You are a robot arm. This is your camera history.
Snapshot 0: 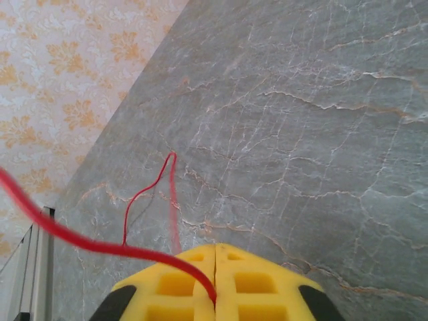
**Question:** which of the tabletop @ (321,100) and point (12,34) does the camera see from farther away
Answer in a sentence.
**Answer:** From the camera's viewpoint, the farther of the tabletop @ (321,100) and point (12,34) is point (12,34).

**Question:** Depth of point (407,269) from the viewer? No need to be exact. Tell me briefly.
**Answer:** Looking through the camera, point (407,269) is about 0.09 metres away.

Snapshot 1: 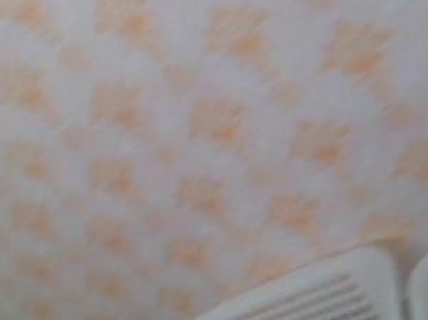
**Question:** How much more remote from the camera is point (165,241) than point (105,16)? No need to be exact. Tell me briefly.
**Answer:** The range offset of point (165,241) beyond point (105,16) is 0.17 metres.

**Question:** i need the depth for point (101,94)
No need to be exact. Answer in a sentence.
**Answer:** The distance between the camera and point (101,94) comes out to 0.51 metres.

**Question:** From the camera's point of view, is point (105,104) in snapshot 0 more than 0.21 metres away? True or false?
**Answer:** true

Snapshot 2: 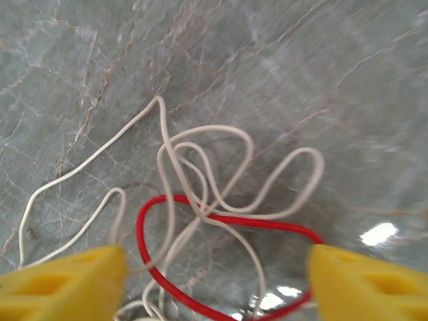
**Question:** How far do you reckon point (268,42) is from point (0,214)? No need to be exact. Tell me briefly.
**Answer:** The straight-line distance between point (268,42) and point (0,214) is 0.16 metres.

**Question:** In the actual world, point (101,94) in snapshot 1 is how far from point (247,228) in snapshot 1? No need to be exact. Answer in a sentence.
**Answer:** The vector from point (101,94) in snapshot 1 to point (247,228) in snapshot 1 has a length of 0.20 metres.

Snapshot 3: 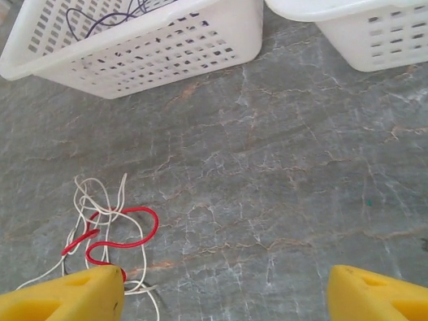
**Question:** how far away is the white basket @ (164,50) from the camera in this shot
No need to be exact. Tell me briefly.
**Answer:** The white basket @ (164,50) sits 0.26 metres from the camera.

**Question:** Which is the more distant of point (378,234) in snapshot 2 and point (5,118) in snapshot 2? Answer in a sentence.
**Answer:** Measured from the camera, the farther of point (378,234) in snapshot 2 and point (5,118) in snapshot 2 is point (5,118) in snapshot 2.

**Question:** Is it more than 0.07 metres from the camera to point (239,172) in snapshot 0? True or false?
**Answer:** true

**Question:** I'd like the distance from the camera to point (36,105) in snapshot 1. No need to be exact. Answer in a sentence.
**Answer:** The camera is separated from point (36,105) in snapshot 1 by 0.54 metres.

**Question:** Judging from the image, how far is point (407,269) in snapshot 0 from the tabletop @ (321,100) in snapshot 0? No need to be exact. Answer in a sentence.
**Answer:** Measured in 3D, the distance from point (407,269) in snapshot 0 to the tabletop @ (321,100) in snapshot 0 is 0.09 metres.

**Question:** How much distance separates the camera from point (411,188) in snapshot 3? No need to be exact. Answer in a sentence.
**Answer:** The estimated depth of point (411,188) in snapshot 3 from the camera is 0.19 metres.

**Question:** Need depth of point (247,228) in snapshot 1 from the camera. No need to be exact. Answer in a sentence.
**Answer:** The z-distance from the camera to point (247,228) in snapshot 1 is 0.58 metres.

